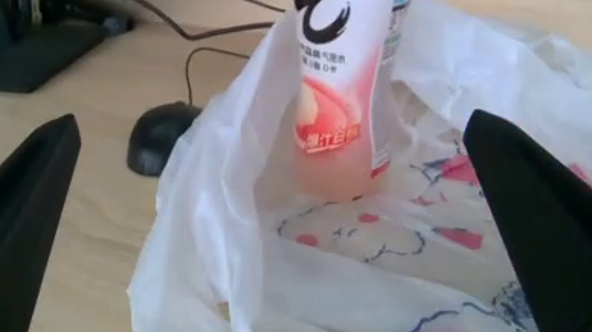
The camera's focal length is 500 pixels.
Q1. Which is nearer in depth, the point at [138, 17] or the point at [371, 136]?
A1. The point at [371, 136]

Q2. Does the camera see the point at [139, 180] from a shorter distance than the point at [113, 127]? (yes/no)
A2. Yes

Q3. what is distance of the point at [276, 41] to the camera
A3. Around 32.1 centimetres

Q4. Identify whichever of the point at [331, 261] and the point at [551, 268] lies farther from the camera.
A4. The point at [331, 261]

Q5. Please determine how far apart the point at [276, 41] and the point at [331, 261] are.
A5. Around 14.1 centimetres

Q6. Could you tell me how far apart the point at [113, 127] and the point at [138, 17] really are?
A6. Around 29.3 centimetres

